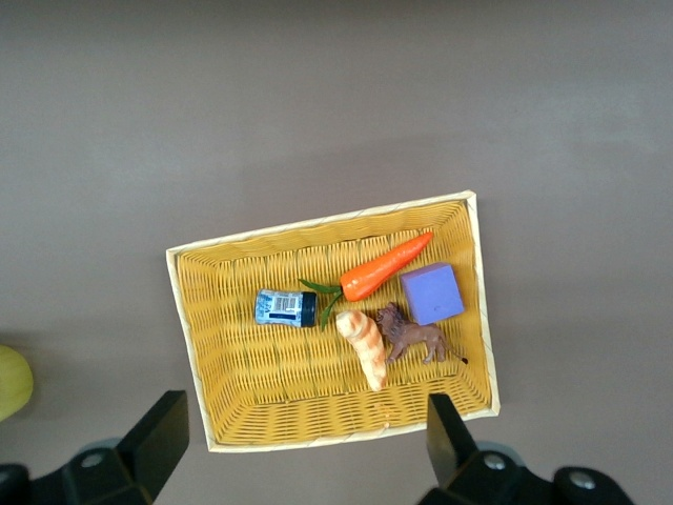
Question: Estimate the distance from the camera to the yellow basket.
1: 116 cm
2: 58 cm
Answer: 2

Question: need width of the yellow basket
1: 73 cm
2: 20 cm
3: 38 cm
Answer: 3

